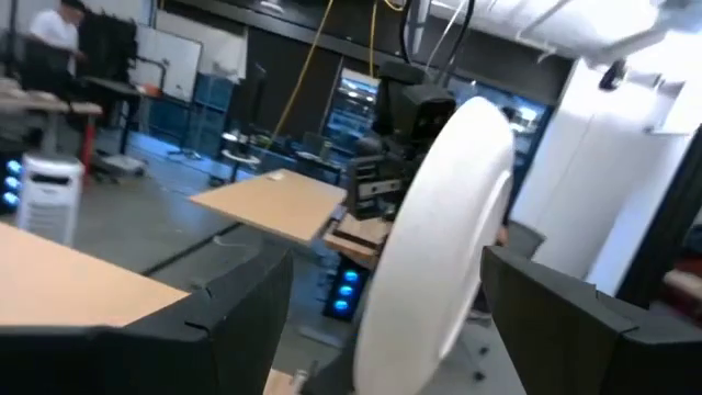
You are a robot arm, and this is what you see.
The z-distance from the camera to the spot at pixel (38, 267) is 3.0 feet.
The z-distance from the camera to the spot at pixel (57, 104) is 9.3 feet.
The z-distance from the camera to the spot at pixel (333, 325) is 8.1 feet.
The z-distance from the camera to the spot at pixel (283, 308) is 0.3 feet.
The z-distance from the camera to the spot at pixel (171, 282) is 7.5 feet.
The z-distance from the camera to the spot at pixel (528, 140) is 14.5 feet.
